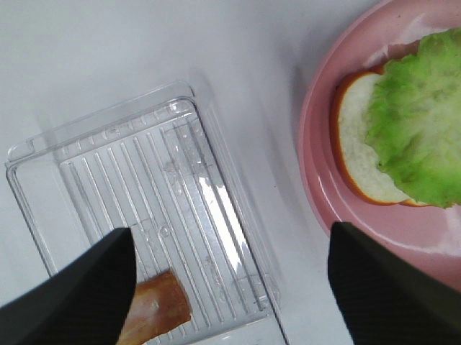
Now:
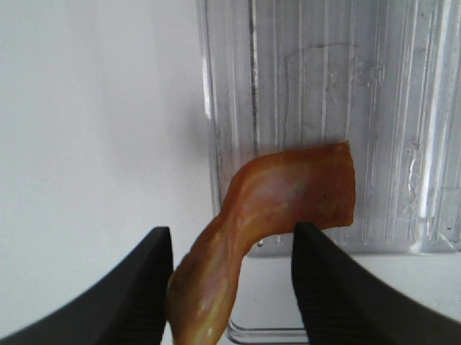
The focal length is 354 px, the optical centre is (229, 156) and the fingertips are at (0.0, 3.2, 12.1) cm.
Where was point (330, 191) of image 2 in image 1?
[170, 302]
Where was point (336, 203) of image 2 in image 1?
[176, 308]
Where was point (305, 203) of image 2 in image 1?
[161, 314]
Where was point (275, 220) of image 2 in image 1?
[146, 330]
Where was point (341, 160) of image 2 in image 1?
[169, 282]
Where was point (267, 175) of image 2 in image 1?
[132, 303]
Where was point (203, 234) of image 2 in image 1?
out of view
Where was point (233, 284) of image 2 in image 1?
out of view
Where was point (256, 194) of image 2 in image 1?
[129, 317]
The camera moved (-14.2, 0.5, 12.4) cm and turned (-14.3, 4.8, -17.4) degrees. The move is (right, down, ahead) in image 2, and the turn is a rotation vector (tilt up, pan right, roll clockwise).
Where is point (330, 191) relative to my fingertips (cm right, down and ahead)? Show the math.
Match in image 1: (170, 302)
Lens distortion: small
Corrected for the turn = (170, 302) rotated by (14.3, -4.8, 17.4) degrees = (117, 183)
Parallax in x = 117 - 330 = -213 px
Pixels from centre = 117 - 229 = -112 px
Depth = (focal length × move right - pixels from centre × move ahead) / parallax = (354 × (-14.2) - (-112) × 12.4) / (-213) = (-5026.8 - (-1388.8)) / (-213) = -3638 / (-213) = 17.1 cm
Right of the camera = (x - centre x) × depth / focal length = (330 - 229) × 17.1 / 354 = 4.9 cm
Down from the camera = (y - centre y) × depth / focal length = (191 - 156) × 17.1 / 354 = 1.7 cm
Offset = (right, down, depth) - fingertips = (4.9, 1.7, 17.1) - (0.0, 3.2, 12.1) = (4.9, -1.5, 5.0) cm
Between the fingers? no
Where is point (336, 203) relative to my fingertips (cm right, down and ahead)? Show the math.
Match in image 1: (176, 308)
Lens distortion: small
Corrected for the turn = (176, 308) rotated by (14.3, -4.8, 17.4) degrees = (122, 189)
Parallax in x = 122 - 336 = -214 px
Pixels from centre = 122 - 229 = -107 px
Depth = (focal length × move right - pixels from centre × move ahead) / parallax = (354 × (-14.2) - (-107) × 12.4) / (-214) = (-5026.8 - (-1326.8)) / (-214) = -3700 / (-214) = 17.3 cm
Right of the camera = (x - centre x) × depth / focal length = (336 - 229) × 17.3 / 354 = 5.2 cm
Down from the camera = (y - centre y) × depth / focal length = (203 - 156) × 17.3 / 354 = 2.3 cm
Offset = (right, down, depth) - fingertips = (5.2, 2.3, 17.3) - (0.0, 3.2, 12.1) = (5.2, -0.9, 5.2) cm
Between the fingers? no
